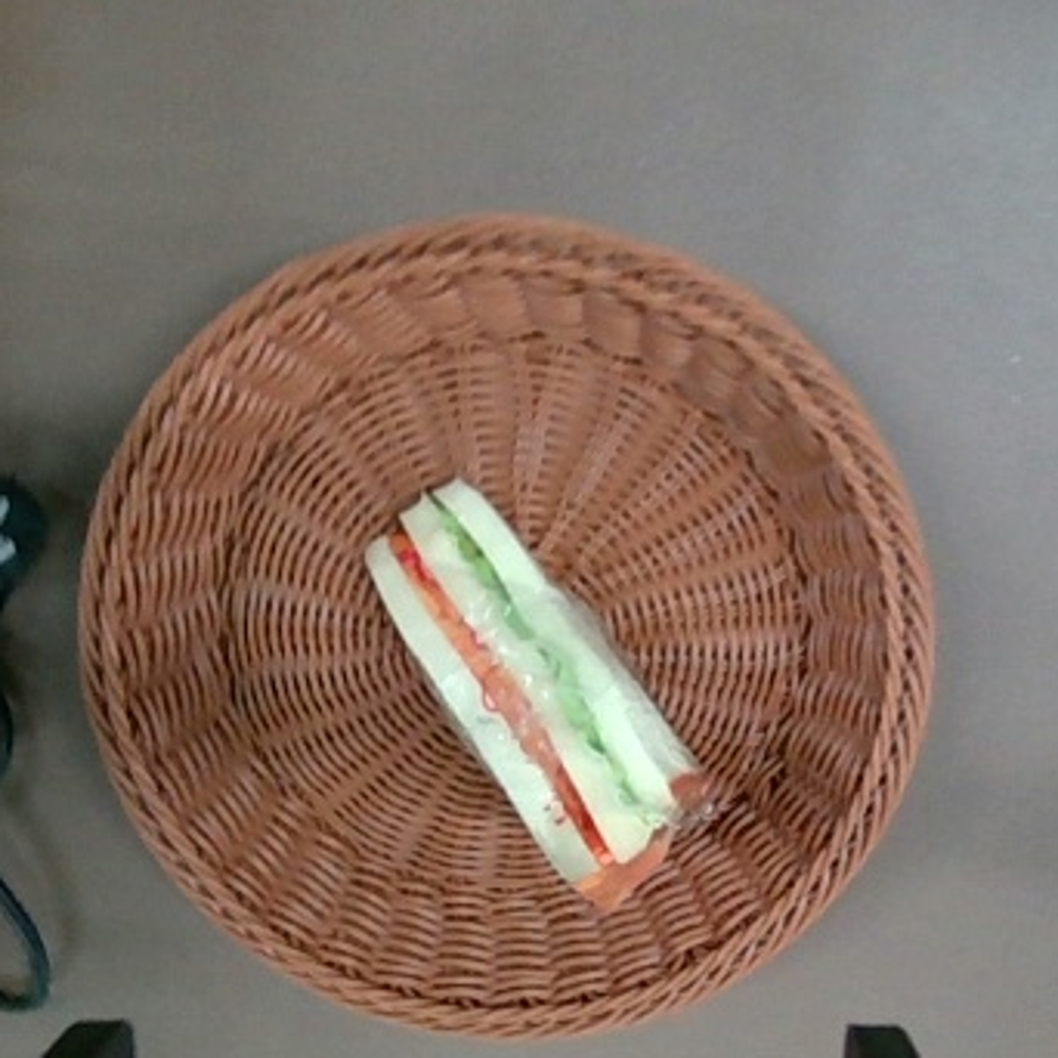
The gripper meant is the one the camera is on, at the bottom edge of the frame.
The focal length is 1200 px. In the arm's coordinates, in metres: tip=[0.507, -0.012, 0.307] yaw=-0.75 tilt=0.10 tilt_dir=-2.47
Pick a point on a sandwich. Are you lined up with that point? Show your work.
Sandwich: at (539, 688)
Spot straight below the gripper: (557, 638)
Gap right in the image: about -0.005 m
Gap up in the image: about -0.013 m
Image right, in the arm's axes = (cos(yaw), sin(yaw)) = (cos(-0.75), sin(-0.75)) = (0.732, -0.682)
Image up, in the arm's axes = (-sin(yaw), cos(yaw)) = (0.682, 0.732)
Move = gap right * image right + gap up * image up = -0.005 * (0.732, -0.682) + (-0.013) * (0.682, 0.732) = (-0.013, -0.006) m
Goal = tip + move = (0.507, -0.012) + (-0.013, -0.006) = (0.494, -0.018) m
Length of the move = sqrt((-0.013)^2 + (-0.006)^2) = 0.014 m
Lined up (within 0.02 m)? 0.014 < 0.02, so yes
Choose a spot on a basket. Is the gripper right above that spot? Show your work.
Basket: at (273, 688)
Spot straight below the gripper: (557, 638)
Gap right in the image: about -0.112 m
Gap up in the image: about -0.037 m
Image right, in the arm's axes = (cos(yaw), sin(yaw)) = (cos(-0.75), sin(-0.75)) = (0.732, -0.682)
Image up, in the arm's axes = (-sin(yaw), cos(yaw)) = (0.682, 0.732)
Move = gap right * image right + gap up * image up = -0.112 * (0.732, -0.682) + (-0.037) * (0.682, 0.732) = (-0.107, 0.049) m
Goal = tip + move = (0.507, -0.012) + (-0.107, 0.049) = (0.400, 0.037) m
Length of the move = sqrt((-0.107)^2 + 0.049^2) = 0.118 m
Lined up (within 0.02 m)? 0.118 >= 0.02, so no
